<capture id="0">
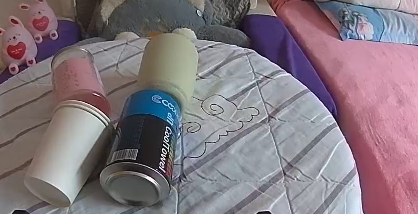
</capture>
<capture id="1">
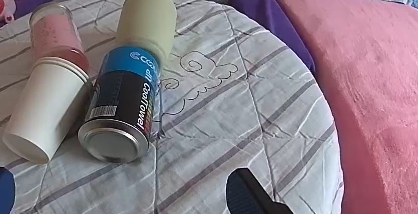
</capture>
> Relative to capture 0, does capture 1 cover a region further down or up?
Down.
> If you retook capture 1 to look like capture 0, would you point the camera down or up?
Up.
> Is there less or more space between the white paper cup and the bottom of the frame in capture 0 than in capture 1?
Less.
